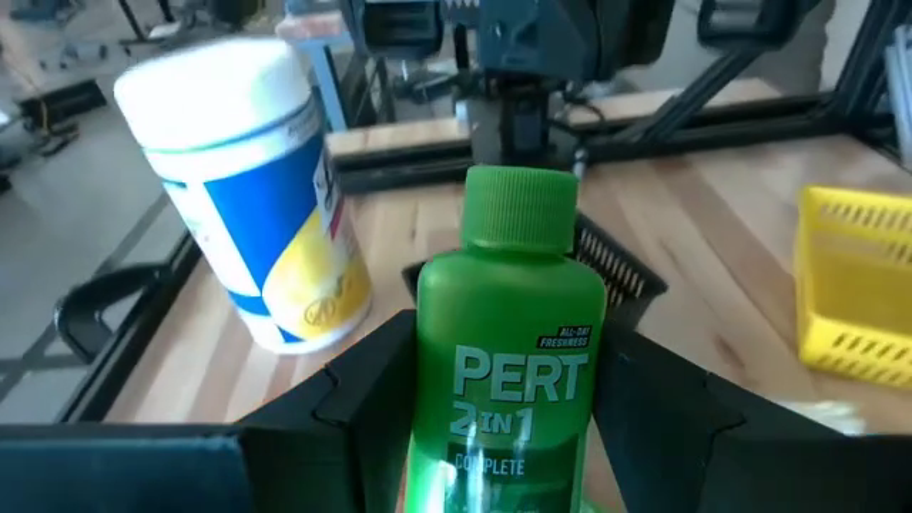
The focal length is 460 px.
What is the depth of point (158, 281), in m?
0.43
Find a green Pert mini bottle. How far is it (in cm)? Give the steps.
Pixel: (510, 298)
Opposite edges: (418, 337), (597, 347)
Apparent size = sqrt((597 - 418)^2 + (347 - 337)^2) = 179 px
Physical size: about 3.5 cm
Distance = focal length * physical size / apparent size = 460 * 3.5 / 179 = 9.0 cm
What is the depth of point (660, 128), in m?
0.53
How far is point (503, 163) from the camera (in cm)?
52.3
